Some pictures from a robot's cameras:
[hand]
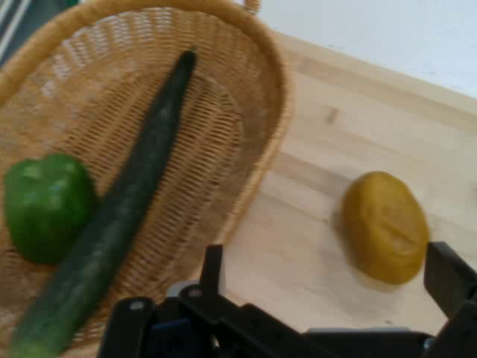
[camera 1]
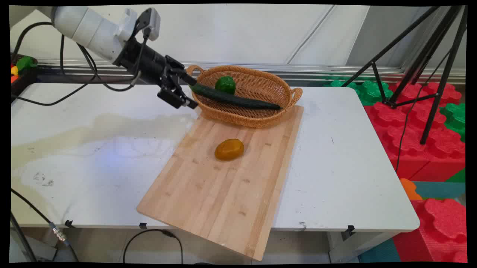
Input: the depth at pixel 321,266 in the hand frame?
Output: 38.7 cm
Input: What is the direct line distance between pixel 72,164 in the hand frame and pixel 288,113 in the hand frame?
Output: 18.0 cm
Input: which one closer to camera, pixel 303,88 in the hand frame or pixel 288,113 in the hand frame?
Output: Pixel 288,113 in the hand frame
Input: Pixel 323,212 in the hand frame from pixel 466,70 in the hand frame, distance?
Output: 22.5 cm
